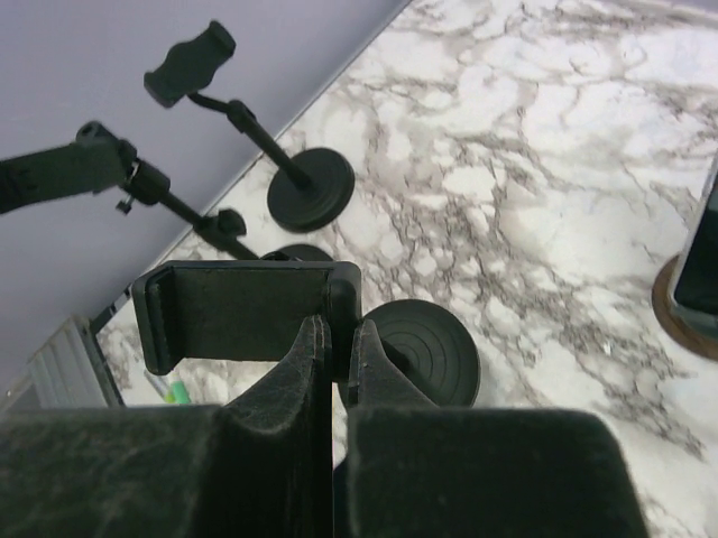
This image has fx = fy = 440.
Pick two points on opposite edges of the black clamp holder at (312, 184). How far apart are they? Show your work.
True span: about 22.6 cm
Edge pixels: (172, 46), (338, 214)
Apparent span = sqrt((338 - 172)^2 + (214 - 46)^2) = 236 px
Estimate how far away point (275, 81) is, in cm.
60.2
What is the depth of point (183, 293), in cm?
15.3
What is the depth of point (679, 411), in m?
0.31
